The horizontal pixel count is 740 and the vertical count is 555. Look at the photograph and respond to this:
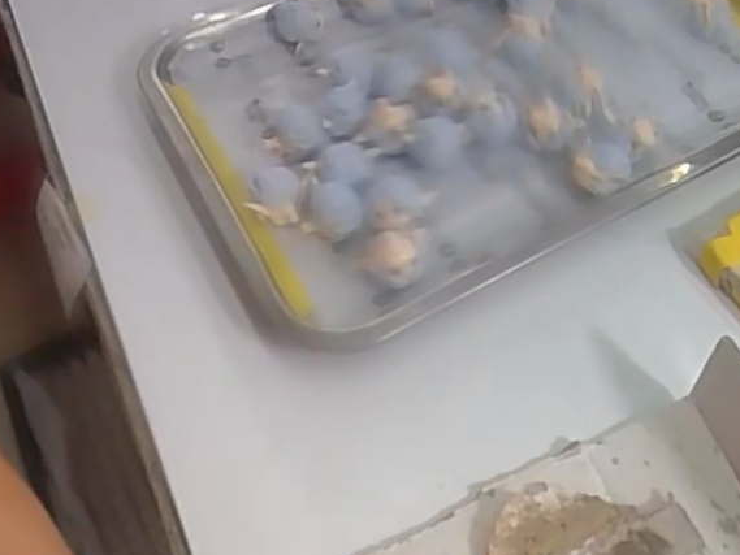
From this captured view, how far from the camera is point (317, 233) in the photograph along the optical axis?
1.392 ft

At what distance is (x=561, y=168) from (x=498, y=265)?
0.258 feet

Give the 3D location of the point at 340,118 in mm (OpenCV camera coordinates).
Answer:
(-15, -85, 452)

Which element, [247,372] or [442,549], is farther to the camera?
[247,372]

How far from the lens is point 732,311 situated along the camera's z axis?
37.5 centimetres

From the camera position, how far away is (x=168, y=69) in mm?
492

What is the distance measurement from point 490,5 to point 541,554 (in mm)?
340

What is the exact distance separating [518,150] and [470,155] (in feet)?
0.08

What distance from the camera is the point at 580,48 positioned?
475 millimetres

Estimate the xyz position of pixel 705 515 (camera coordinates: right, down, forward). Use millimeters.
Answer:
(126, 89, 318)

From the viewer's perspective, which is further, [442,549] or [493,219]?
[493,219]

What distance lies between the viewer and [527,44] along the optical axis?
47.3cm

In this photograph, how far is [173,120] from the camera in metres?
0.47

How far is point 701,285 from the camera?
0.38 meters

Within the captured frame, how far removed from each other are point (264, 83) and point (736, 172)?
0.27 metres

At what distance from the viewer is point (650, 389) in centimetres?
35.4

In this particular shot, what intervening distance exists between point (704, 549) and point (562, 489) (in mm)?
55

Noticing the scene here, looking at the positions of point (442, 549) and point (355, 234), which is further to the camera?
point (355, 234)

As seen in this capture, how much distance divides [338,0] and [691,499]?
1.188 feet

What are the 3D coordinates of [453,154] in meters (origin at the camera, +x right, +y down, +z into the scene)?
(0.044, -0.065, 0.436)

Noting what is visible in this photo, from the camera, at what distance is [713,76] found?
18.23 inches
